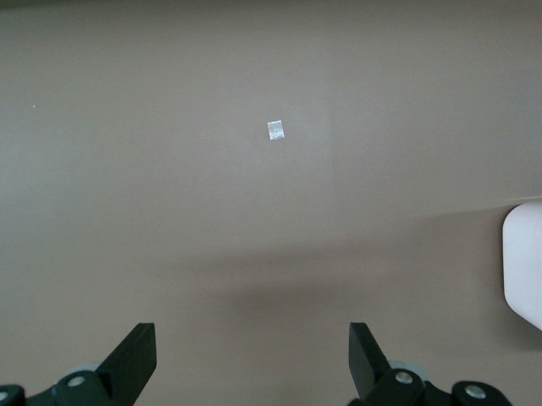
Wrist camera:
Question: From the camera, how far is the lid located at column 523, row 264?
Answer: Its depth is about 0.478 metres.

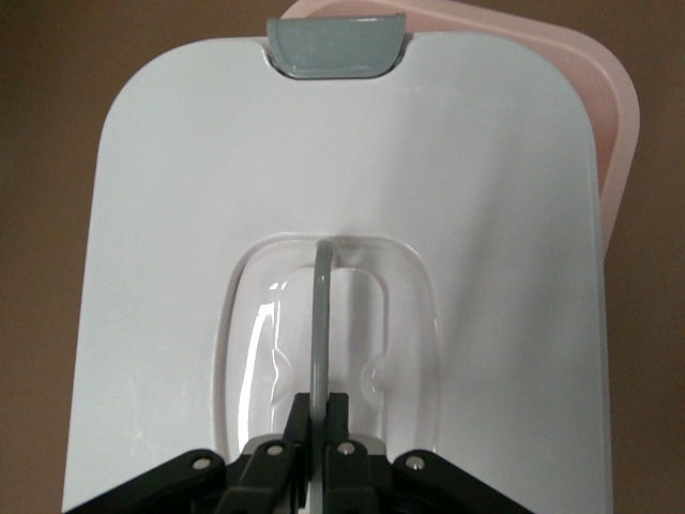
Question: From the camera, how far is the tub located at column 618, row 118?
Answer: Its depth is about 0.271 metres.

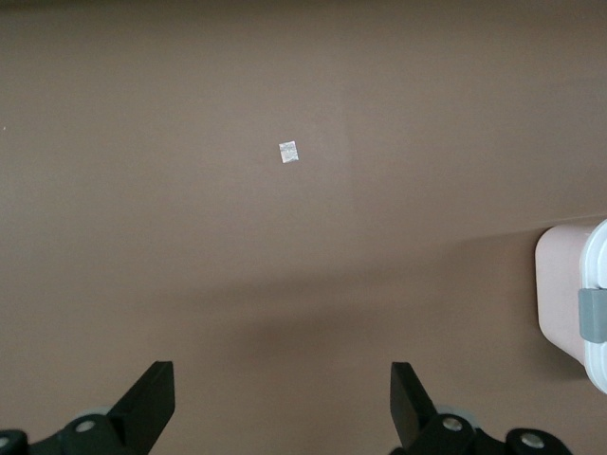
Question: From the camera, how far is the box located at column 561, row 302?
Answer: Its depth is about 0.496 metres.

